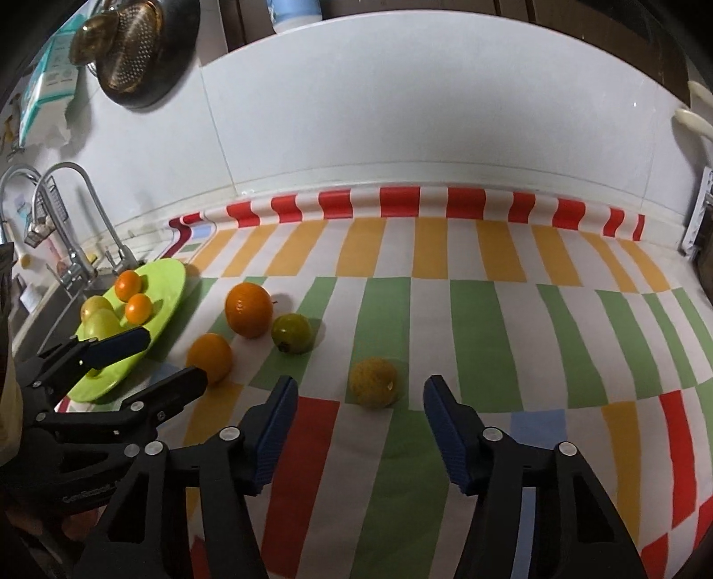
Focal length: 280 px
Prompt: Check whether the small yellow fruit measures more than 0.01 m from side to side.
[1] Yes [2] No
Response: [1]

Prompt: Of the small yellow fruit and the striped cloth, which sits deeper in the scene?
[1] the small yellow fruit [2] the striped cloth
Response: [2]

